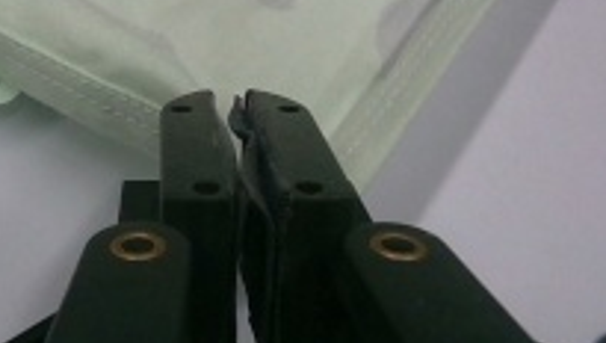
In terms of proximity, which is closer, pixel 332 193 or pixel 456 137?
pixel 332 193

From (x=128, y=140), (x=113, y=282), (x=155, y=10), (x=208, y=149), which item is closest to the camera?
(x=113, y=282)

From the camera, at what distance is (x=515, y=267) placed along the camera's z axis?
129 millimetres

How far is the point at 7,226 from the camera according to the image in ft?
0.374

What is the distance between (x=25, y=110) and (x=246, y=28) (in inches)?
1.97

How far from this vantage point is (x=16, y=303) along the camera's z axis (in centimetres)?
10.7

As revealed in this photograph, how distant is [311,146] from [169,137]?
0.066 feet

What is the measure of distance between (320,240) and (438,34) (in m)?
0.085

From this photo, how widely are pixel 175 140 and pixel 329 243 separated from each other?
26 mm

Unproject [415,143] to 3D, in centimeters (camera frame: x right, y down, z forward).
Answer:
(2.2, -0.6, 13.6)

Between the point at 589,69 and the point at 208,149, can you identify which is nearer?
the point at 208,149

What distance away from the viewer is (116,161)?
0.115m

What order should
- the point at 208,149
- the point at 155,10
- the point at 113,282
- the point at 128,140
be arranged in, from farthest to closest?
the point at 155,10
the point at 128,140
the point at 208,149
the point at 113,282

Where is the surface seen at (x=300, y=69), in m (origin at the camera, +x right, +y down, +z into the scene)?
(-0.001, -0.021, 0.132)

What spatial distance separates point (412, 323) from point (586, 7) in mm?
131

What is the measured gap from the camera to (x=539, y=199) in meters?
0.138

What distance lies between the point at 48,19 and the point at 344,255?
74 millimetres

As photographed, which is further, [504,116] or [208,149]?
[504,116]

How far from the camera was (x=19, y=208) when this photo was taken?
116mm

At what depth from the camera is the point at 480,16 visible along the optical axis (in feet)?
0.524

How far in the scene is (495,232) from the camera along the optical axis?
133mm

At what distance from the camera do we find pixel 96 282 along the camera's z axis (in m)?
0.065

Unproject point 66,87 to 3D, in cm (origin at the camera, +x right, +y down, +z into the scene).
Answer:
(-4.1, -1.5, 10.7)
